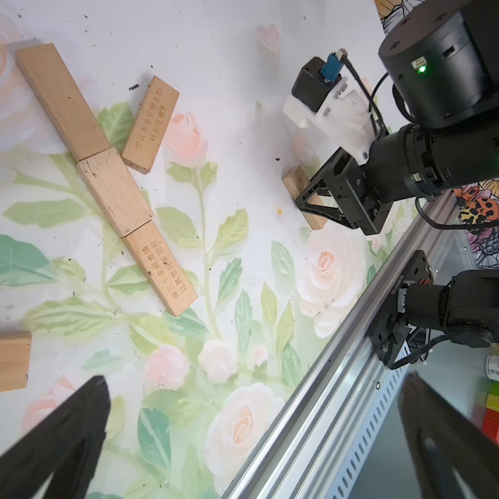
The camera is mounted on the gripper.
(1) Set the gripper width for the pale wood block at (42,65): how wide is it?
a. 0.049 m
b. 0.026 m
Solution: b. 0.026 m
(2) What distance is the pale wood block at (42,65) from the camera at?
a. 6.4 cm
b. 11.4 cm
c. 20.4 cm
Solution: c. 20.4 cm
